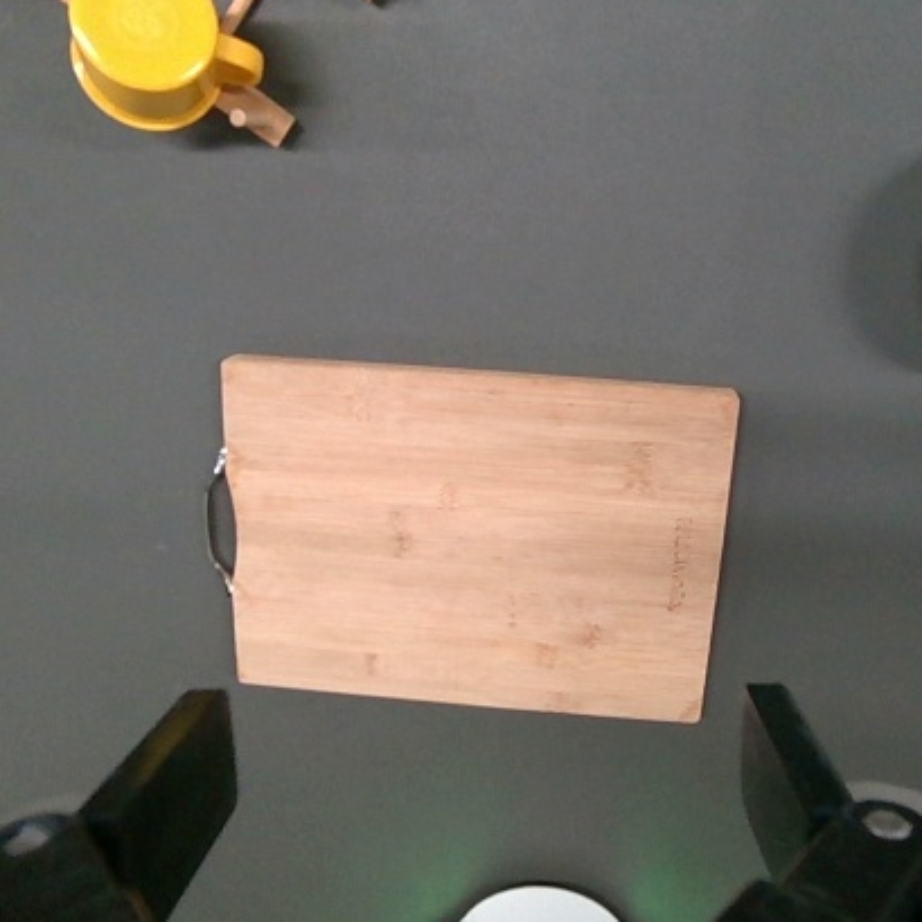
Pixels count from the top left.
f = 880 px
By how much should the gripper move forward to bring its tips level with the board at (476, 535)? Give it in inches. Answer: Around 16.2 inches
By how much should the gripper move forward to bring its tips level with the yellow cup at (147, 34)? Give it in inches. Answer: Around 10.9 inches
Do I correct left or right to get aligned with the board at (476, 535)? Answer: Left
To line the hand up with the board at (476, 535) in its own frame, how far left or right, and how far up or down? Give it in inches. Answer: Left by 1.4 inches, then down by 2.2 inches
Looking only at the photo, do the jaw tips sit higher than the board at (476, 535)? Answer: No
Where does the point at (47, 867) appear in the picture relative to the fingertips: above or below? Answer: Below
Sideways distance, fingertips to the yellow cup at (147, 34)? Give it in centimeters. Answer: Left by 18.4 centimeters
